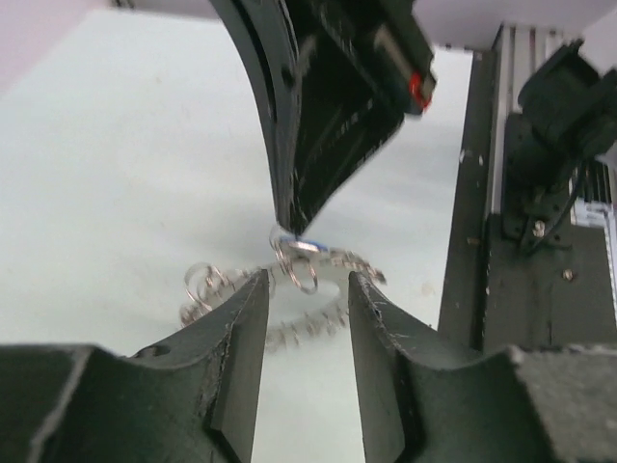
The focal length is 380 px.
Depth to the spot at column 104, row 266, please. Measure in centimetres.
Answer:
42.1 cm or so.
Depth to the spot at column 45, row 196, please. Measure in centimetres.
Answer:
47.7 cm or so.
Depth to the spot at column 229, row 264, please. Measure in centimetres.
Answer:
41.3 cm or so.
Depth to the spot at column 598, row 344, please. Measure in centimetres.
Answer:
34.5 cm or so.
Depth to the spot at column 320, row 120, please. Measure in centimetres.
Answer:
16.9 cm or so.
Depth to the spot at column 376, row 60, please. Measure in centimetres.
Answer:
15.6 cm or so.
